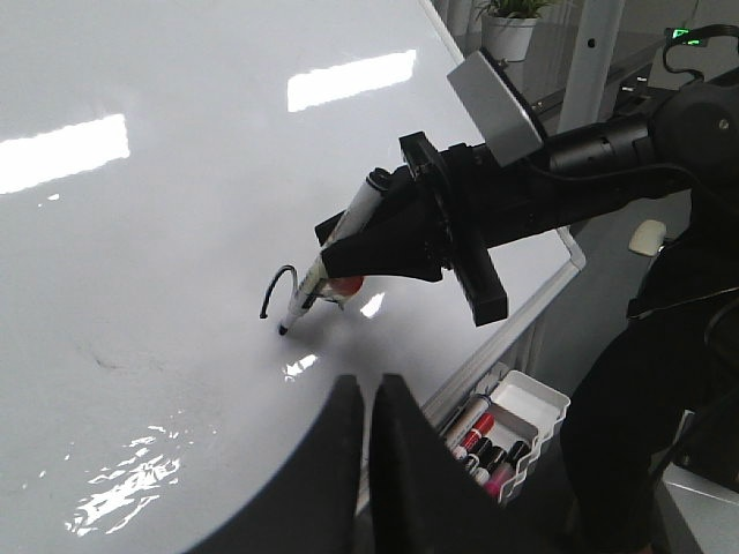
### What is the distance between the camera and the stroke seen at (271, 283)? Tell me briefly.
381 mm.

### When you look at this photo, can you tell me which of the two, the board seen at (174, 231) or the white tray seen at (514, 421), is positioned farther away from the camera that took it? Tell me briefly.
I think the white tray.

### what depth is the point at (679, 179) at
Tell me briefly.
Around 327 mm.

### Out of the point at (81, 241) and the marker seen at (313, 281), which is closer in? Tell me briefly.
The point at (81, 241), I think.

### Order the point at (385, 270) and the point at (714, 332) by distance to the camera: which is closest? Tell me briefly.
The point at (385, 270) is closer to the camera.

